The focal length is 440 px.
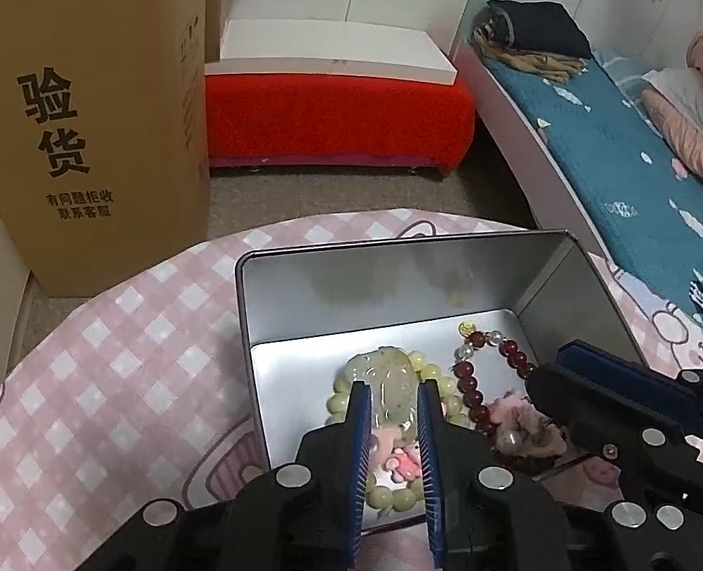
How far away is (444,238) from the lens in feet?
0.530

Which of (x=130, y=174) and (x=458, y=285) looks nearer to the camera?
(x=458, y=285)

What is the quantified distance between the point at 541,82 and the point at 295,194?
0.798m

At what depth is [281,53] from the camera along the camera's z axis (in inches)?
39.60

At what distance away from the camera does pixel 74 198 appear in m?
0.722

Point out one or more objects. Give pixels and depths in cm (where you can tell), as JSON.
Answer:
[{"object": "bed", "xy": [677, 208], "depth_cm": 86.9}, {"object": "tablecloth", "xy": [113, 377], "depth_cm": 17.8}, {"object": "tall cardboard box", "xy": [85, 116], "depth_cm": 59.4}, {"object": "jade pendant", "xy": [388, 377], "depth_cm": 18.3}, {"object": "red bench", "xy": [339, 123], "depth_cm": 113.2}, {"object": "dark red bead bracelet", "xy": [494, 363]}]

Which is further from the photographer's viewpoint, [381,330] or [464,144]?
[464,144]

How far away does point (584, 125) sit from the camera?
989 millimetres

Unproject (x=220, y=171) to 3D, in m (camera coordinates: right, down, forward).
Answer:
(-0.406, -0.345, 1.265)

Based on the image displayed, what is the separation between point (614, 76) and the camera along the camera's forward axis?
1.265m

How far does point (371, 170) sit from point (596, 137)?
0.702 m

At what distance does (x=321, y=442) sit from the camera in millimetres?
95

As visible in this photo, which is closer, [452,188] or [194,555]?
[194,555]

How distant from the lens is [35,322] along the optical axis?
89.2 cm

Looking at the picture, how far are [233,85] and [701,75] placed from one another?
1.453 meters

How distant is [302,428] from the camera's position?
17.8 centimetres

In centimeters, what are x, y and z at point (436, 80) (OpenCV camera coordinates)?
(22.5, -56.8, 109.8)

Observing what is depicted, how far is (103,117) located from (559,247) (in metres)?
0.716
